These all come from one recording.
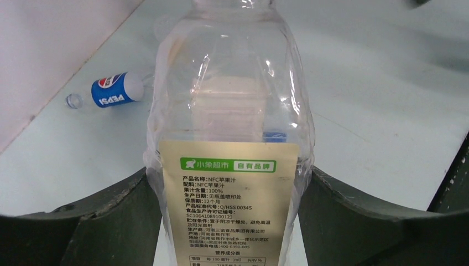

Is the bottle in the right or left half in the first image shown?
Left.
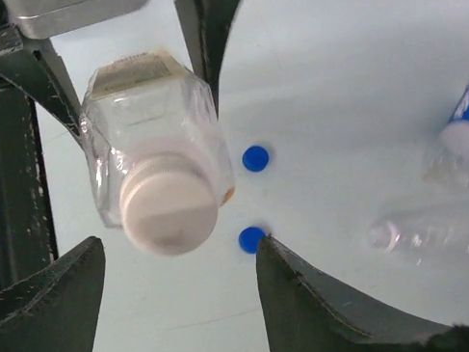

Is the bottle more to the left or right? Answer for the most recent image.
Left.
